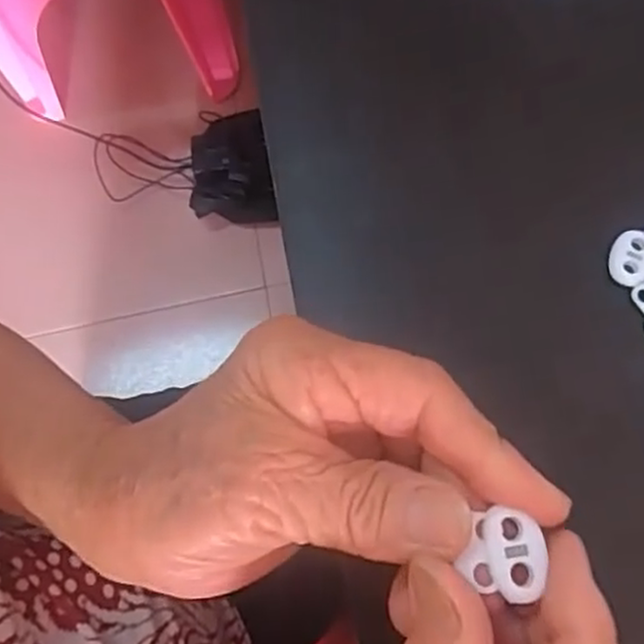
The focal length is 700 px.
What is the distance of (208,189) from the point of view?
1.085 metres

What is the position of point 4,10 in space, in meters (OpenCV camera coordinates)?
(-0.480, -0.471, 0.982)

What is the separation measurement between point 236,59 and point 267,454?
42.61 inches

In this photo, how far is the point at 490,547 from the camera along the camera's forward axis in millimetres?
189

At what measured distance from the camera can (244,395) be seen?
195mm

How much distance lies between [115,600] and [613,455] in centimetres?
20.6

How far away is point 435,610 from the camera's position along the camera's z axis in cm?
17.8

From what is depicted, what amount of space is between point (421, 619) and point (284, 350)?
0.072 metres

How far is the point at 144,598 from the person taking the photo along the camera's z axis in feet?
1.057

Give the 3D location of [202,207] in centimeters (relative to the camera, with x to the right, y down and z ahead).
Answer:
(-18.6, -18.3, 106.2)

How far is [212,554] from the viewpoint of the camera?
19.4cm

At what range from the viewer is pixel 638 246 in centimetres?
26.8

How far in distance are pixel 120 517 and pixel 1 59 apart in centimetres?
110.4

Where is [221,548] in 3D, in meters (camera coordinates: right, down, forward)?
(-0.026, 0.056, 0.193)

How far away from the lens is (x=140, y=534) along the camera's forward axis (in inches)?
7.71

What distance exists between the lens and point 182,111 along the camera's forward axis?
118.7cm

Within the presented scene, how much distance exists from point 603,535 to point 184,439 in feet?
0.479
